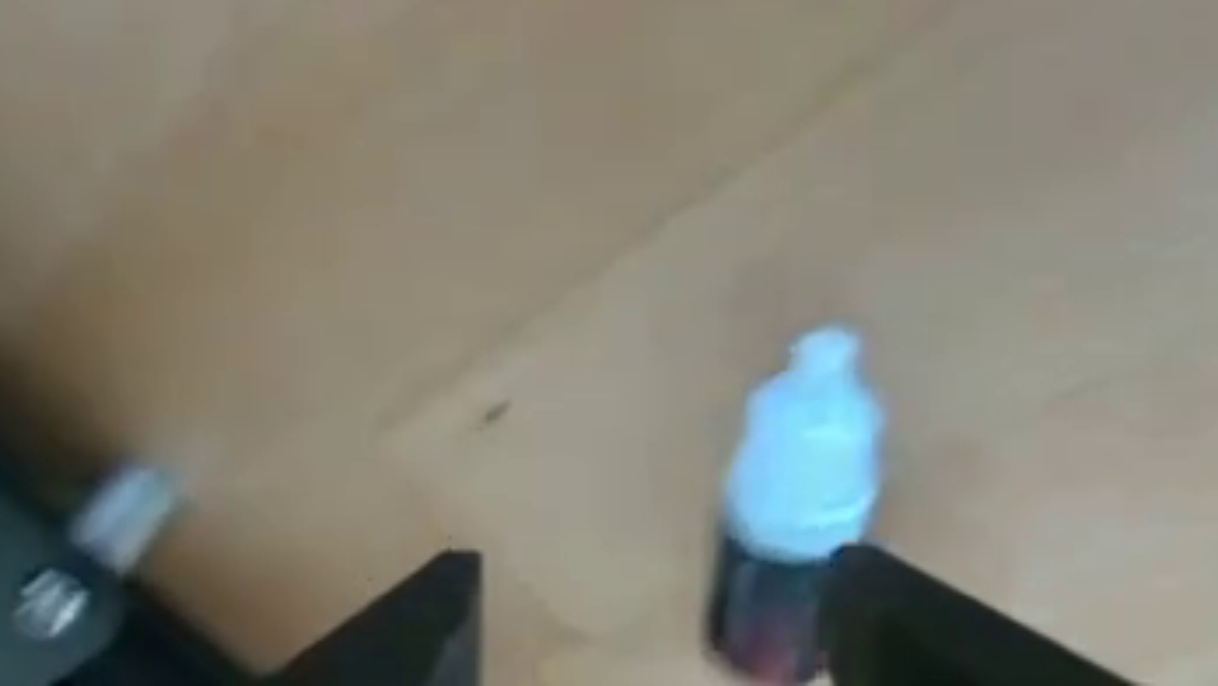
Does the bottle have a width larger than 3.7 centimeters?
(A) Yes
(B) No
Answer:
B
What's the camera's distance to the bottle?
(A) 9 centimeters
(B) 13 centimeters
(C) 6 centimeters
Answer:
B
